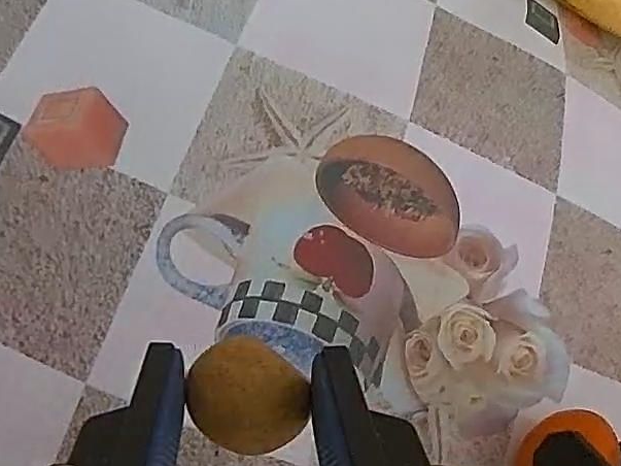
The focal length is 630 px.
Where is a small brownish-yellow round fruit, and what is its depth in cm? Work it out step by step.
Pixel: (248, 398)
Opposite edges: (207, 436), (284, 359)
Span in pixels = √((284 - 207)² + (436 - 359)²) = 109 px
Actual span ≈ 2.2 cm
Distance = focal length × actual span / span in pixels = 630 × 2.2 / 109 = 12.7 cm
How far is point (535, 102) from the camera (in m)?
0.235
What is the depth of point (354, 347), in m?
0.182
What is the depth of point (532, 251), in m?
0.209
